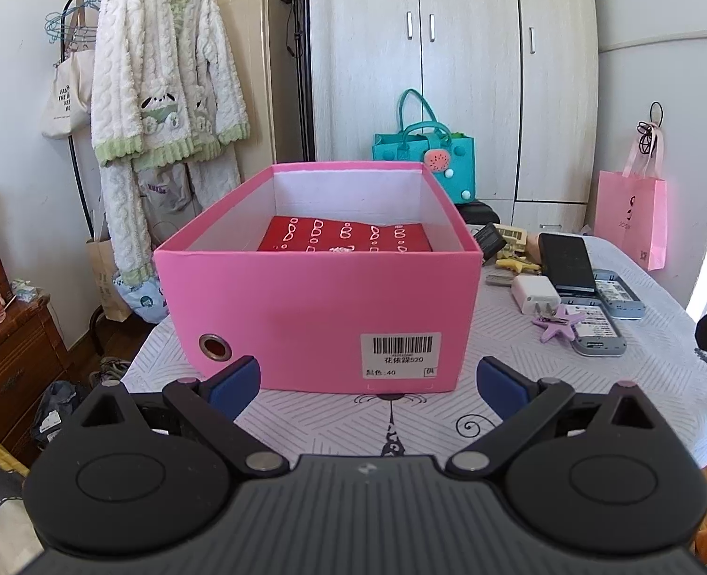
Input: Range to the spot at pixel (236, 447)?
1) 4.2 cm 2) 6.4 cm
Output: 2
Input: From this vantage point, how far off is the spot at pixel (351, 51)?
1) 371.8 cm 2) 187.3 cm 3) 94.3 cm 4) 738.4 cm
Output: 3
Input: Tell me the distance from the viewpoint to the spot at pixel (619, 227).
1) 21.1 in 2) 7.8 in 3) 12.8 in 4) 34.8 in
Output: 4
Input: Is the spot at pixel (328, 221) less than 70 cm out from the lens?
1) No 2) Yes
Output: 2
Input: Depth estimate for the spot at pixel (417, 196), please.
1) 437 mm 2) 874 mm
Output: 1
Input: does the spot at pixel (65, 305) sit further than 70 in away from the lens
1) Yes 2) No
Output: 2
